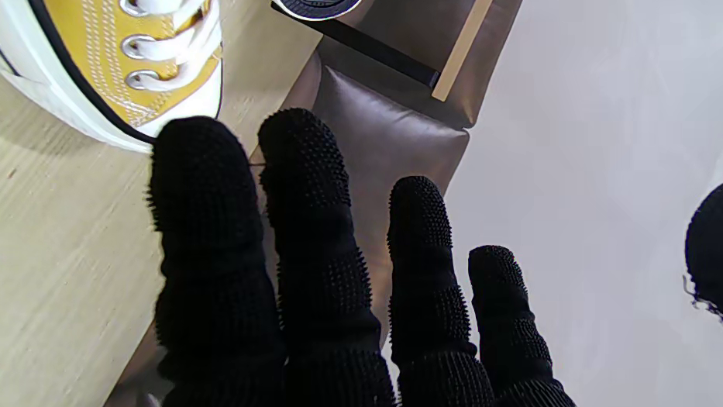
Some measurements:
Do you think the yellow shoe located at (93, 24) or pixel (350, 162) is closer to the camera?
the yellow shoe located at (93, 24)
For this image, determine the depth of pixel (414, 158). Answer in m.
about 0.527 meters
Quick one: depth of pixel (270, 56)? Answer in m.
about 0.418 meters
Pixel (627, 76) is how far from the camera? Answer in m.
about 0.569 meters
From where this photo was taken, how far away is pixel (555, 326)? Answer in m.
about 0.491 meters
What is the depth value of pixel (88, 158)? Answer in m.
about 0.251 meters
